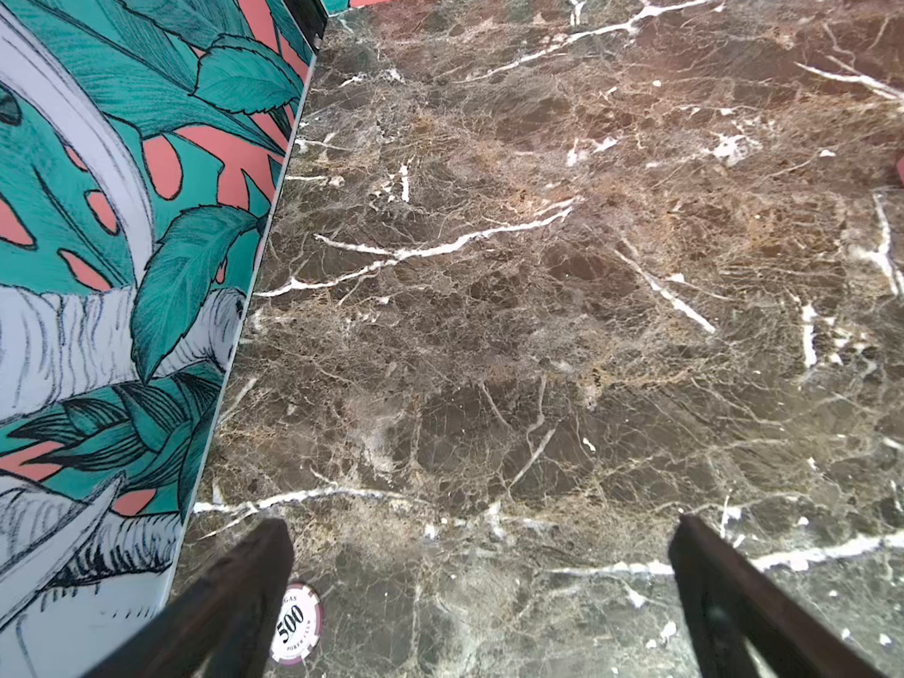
fingertip offset to the poker chip at (295, 622) (cm; count right and up and forward as positive) ... [-11.5, -19.0, 8.1]
